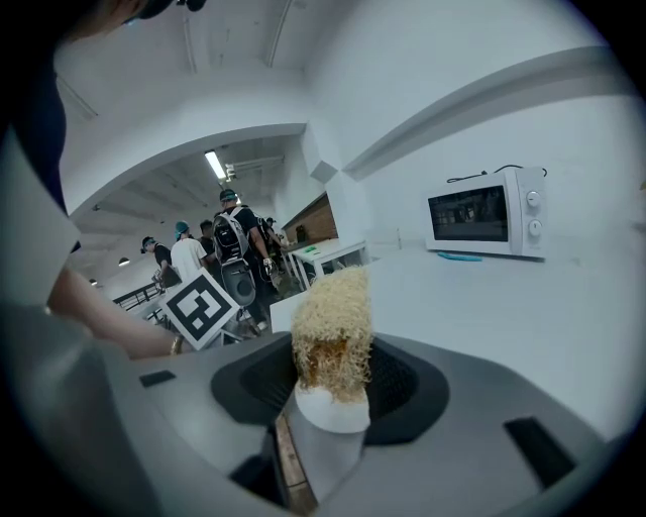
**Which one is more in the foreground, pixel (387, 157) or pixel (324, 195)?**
pixel (387, 157)

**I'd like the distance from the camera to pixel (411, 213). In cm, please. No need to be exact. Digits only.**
106

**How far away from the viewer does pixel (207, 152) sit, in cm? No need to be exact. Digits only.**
195

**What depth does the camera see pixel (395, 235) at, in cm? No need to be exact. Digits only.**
92

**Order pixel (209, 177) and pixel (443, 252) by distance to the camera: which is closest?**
pixel (443, 252)

